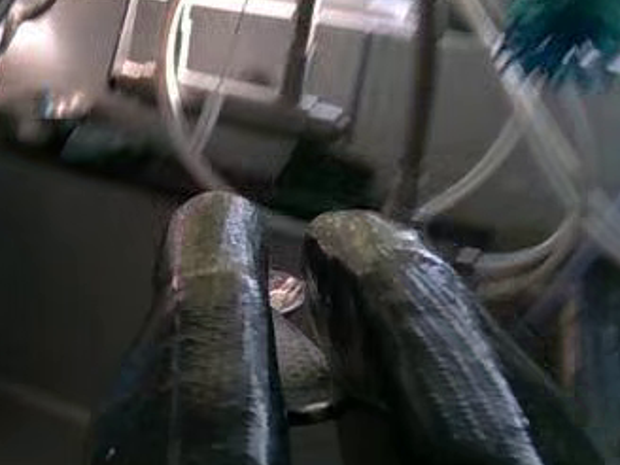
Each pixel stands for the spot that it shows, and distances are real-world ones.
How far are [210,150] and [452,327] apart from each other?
1.658 ft

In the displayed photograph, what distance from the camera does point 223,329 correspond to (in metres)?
0.065

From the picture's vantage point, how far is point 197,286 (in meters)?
0.070

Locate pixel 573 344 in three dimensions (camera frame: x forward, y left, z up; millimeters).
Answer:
(420, -139, -60)

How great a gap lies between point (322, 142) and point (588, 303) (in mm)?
206

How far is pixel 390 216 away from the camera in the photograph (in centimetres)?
39.3

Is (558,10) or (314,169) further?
(314,169)

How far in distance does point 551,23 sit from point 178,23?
282mm

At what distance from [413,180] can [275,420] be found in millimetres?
341

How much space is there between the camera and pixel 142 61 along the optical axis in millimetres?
567

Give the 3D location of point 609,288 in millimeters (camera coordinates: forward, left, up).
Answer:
(487, -182, -34)

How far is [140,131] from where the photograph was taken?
1.929 feet

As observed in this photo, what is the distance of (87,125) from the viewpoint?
593 millimetres

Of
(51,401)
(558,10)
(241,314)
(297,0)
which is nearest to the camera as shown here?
(241,314)

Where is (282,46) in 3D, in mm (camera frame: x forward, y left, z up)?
(540, 21, 133)

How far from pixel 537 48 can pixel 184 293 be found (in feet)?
1.113

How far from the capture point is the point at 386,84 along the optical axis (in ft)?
1.746

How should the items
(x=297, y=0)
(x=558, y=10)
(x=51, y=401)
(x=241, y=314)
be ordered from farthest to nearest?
(x=51, y=401) > (x=297, y=0) > (x=558, y=10) > (x=241, y=314)

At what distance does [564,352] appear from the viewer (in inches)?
16.89

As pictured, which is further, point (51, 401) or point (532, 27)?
point (51, 401)

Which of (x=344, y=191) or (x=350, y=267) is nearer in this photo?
(x=350, y=267)

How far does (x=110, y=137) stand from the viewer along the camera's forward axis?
0.587 m

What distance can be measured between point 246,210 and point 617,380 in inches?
13.24
